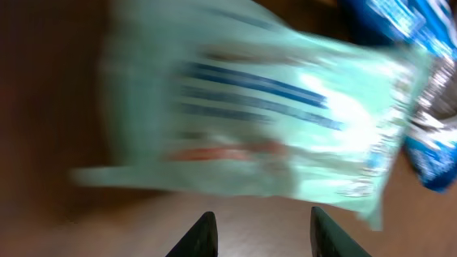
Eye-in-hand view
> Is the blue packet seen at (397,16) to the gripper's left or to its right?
The answer is right.
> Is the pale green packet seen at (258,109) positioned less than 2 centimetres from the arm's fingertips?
no
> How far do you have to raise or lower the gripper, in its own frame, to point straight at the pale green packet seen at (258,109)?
The gripper should go 4.3 centimetres up.
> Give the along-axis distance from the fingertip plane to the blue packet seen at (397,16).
About 4.9 centimetres, forward only.
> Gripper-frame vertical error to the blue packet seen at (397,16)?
The gripper should go 7.2 centimetres up.
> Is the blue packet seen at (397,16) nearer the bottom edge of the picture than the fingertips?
No.
